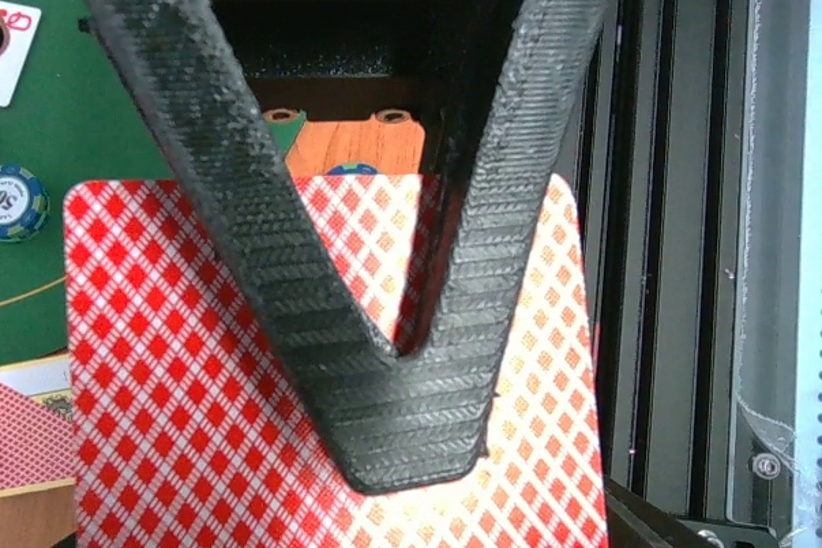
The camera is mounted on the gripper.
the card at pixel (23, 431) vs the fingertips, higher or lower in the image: higher
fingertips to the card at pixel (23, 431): 244mm
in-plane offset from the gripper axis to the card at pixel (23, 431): left by 178mm and down by 89mm
